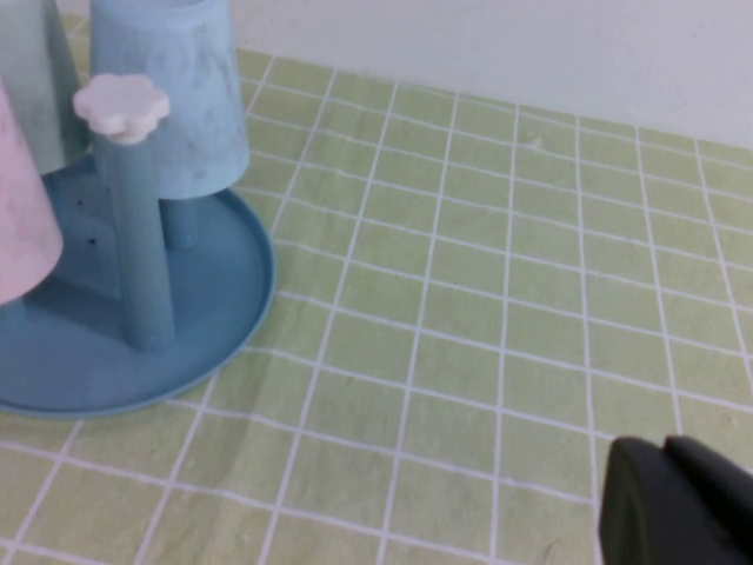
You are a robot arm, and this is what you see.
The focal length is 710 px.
(1) how wide is the white flower-shaped cap @ x=124, y=106, more than 1 centimetre?
A: No B: Yes
Solution: B
(2) checking depth order, the light blue cup or the white flower-shaped cap @ x=124, y=106 nearer the camera?
A: the white flower-shaped cap B: the light blue cup
Solution: A
(3) need distance the light blue cup @ x=177, y=41 to the white flower-shaped cap @ x=124, y=106
A: 8.3 centimetres B: 3.9 centimetres C: 5.7 centimetres D: 2.7 centimetres
Solution: C
